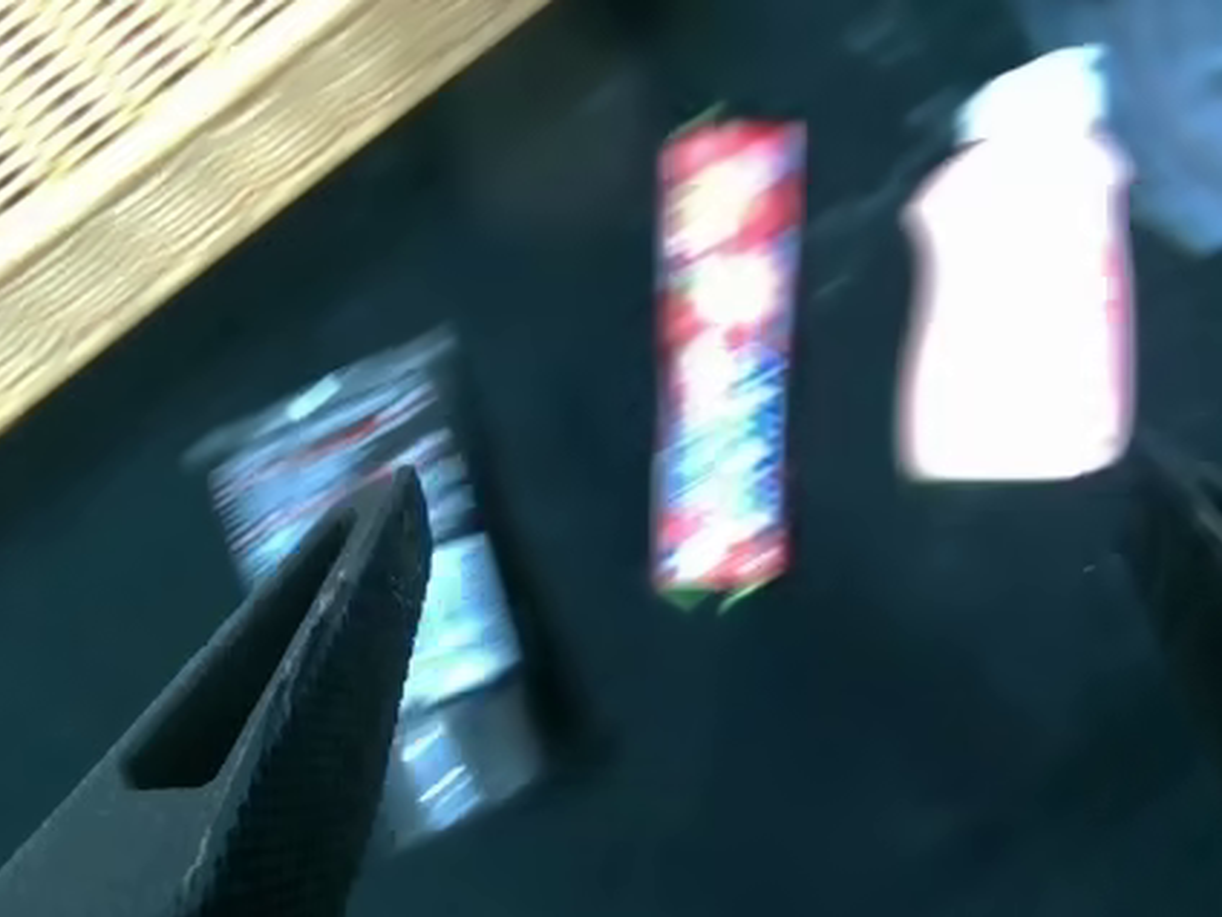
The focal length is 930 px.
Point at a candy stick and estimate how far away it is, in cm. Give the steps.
Pixel: (730, 353)
Opposite edges: (724, 593), (733, 117)
Apparent size = √((733 - 724)² + (593 - 117)²) = 476 px
Actual size ≈ 13.4 cm
Depth = focal length · actual size / apparent size = 930 · 13.4 / 476 = 26.2 cm
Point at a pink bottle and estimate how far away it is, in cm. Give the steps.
Pixel: (1024, 304)
Opposite edges: (1017, 70), (1017, 480)
Apparent size = 480 - 70 = 410 px
Actual size ≈ 11.4 cm
Depth = focal length · actual size / apparent size = 930 · 11.4 / 410 = 25.9 cm
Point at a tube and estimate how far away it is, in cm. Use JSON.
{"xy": [465, 618], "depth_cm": 24.8}
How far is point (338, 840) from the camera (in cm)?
9.1
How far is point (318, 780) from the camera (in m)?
0.087
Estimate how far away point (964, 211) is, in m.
0.257
